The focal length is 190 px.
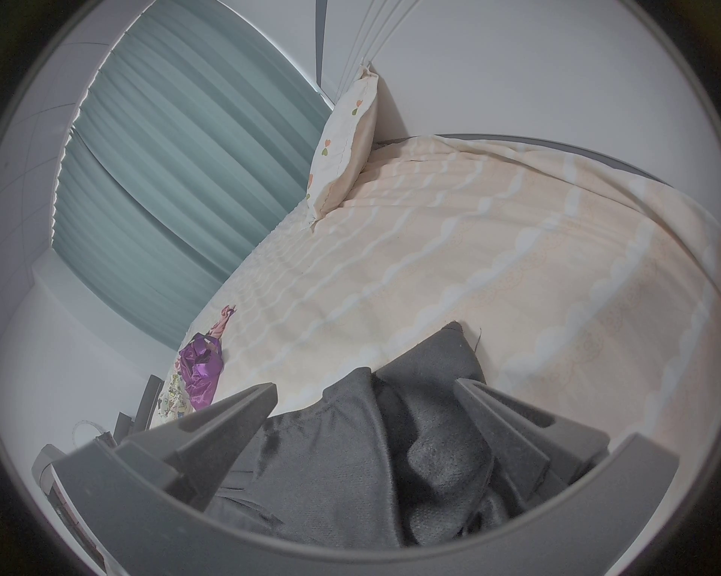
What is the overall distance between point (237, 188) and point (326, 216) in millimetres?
1219

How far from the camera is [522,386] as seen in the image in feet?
0.277

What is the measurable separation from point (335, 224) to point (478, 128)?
0.325 metres

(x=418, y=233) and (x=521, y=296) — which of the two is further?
(x=418, y=233)

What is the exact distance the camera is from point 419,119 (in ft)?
1.106

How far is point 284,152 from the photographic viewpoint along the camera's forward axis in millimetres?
1145

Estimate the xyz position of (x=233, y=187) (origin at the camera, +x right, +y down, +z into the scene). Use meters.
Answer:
(-0.932, -0.740, 1.176)

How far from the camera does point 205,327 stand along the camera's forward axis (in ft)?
2.657

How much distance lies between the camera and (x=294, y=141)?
1118 mm

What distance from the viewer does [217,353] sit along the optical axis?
1.378 ft

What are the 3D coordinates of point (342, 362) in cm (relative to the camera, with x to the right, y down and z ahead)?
(-1.6, 7.2, 18.0)

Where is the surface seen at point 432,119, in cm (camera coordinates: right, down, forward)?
(14.8, -33.9, 29.8)

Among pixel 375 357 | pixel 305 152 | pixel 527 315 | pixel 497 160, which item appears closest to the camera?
pixel 527 315

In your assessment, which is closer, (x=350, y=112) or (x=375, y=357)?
(x=375, y=357)

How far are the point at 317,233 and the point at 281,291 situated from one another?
6.47 inches

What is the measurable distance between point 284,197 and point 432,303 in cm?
149.9

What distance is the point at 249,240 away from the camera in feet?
4.726

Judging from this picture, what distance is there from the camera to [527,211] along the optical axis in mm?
143

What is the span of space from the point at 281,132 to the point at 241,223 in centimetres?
74.4

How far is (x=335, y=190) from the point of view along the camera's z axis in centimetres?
45.7

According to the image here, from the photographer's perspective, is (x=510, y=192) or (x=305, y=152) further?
(x=305, y=152)

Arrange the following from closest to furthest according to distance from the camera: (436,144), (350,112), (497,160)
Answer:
(497,160)
(436,144)
(350,112)

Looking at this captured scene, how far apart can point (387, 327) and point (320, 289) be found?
143 millimetres
